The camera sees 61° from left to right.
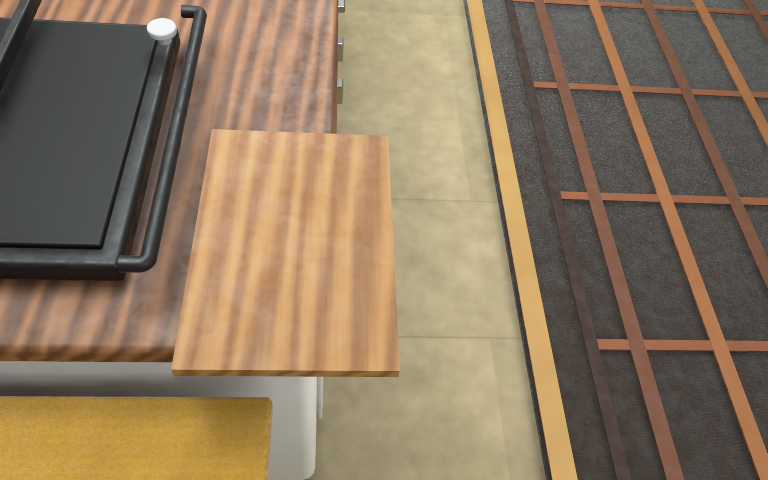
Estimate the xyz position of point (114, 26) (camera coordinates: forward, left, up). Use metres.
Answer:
(1.353, 0.554, 0.439)

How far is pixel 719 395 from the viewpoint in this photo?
1.98 m

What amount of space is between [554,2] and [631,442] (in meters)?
2.10

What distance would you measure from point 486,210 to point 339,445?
3.257ft

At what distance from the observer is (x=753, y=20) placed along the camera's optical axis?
10.429 ft

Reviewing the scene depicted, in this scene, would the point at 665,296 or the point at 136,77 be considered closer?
the point at 136,77

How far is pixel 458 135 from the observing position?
2569 mm

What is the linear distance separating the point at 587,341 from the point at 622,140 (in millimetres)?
956

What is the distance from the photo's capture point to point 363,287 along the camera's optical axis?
1.08m

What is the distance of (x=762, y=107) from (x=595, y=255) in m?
1.21

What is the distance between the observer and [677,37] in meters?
3.04

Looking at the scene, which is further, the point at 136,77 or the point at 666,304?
the point at 666,304

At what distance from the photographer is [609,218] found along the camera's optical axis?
7.737 ft

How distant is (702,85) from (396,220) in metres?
1.57

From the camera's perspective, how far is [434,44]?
9.483ft

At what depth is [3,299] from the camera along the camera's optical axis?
1.04m

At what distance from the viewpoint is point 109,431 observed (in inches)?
41.42

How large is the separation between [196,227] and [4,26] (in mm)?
633

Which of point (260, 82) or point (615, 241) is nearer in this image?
point (260, 82)

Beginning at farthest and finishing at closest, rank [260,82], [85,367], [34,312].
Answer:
1. [260,82]
2. [85,367]
3. [34,312]

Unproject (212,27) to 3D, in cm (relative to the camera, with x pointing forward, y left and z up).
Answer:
(148.0, 38.6, 47.8)

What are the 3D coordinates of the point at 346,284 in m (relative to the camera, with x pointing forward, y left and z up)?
(1.085, 0.062, -0.073)

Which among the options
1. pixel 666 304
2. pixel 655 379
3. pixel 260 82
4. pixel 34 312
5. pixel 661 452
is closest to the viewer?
pixel 34 312
